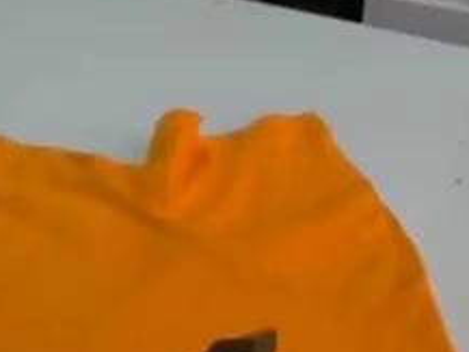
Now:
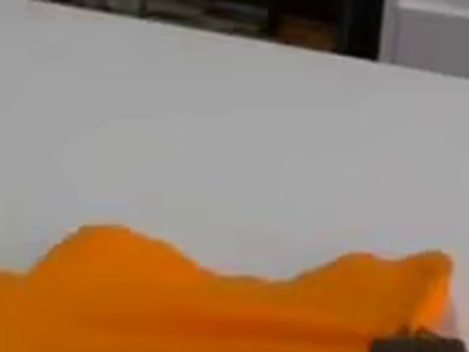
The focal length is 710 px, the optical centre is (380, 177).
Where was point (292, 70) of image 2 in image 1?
[279, 19]
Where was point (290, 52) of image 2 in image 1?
[278, 9]
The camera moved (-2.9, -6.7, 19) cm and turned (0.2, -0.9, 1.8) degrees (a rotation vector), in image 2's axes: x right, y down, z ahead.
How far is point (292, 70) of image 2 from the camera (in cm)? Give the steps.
Same point in image 1: (279, 19)
Lens distortion: small
With the camera's turn undone = (279, 19) rotated by (-0.2, 0.9, -1.8) degrees = (286, 25)
Parallax in y = 25 − 70 = -45 px
Pixels from centre = 25 − 177 = -152 px
Depth = (focal length × move down − pixels from centre × move ahead) ÷ parallax = (710 × (-6.7) − (-152) × 19) ÷ (-45) = (-4757 − (-2888)) ÷ (-45) = -1869 ÷ (-45) = 41.5 cm
